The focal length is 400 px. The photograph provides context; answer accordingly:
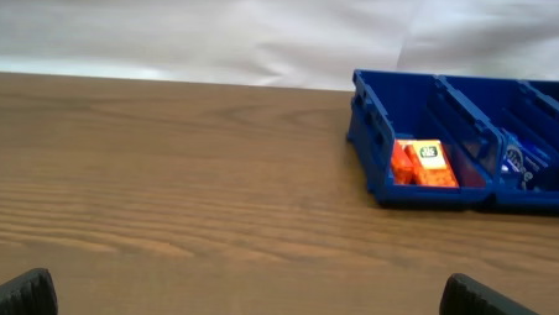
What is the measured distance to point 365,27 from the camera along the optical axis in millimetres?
573

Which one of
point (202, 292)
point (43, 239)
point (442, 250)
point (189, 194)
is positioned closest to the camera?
point (202, 292)

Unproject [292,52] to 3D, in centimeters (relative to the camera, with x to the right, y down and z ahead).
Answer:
(1.8, -15.4, 58.9)

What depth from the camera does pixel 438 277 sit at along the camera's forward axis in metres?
0.331

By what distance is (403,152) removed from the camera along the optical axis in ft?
1.361

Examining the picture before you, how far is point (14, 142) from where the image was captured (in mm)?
425

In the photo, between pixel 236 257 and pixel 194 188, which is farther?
pixel 194 188

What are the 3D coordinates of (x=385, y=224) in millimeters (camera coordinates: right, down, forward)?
(95, 61, 378)

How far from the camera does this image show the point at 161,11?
54.7cm

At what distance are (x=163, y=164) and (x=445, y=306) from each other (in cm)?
36.4

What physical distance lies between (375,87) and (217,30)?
239 mm

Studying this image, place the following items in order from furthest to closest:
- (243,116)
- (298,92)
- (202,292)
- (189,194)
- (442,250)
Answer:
(298,92) > (243,116) > (189,194) > (442,250) > (202,292)

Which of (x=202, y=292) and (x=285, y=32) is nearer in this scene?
(x=202, y=292)

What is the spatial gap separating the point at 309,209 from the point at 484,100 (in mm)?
275

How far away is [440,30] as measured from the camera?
58.1cm

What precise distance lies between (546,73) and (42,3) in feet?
2.434

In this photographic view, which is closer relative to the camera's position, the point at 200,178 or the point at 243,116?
the point at 200,178

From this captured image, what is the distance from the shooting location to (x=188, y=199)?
1.238 ft

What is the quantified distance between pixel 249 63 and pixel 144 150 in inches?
9.08

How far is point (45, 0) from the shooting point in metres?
0.528

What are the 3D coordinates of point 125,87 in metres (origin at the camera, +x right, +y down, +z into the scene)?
(-0.228, -0.104, 0.571)

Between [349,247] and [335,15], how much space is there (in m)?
0.347

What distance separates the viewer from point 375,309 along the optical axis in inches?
11.73
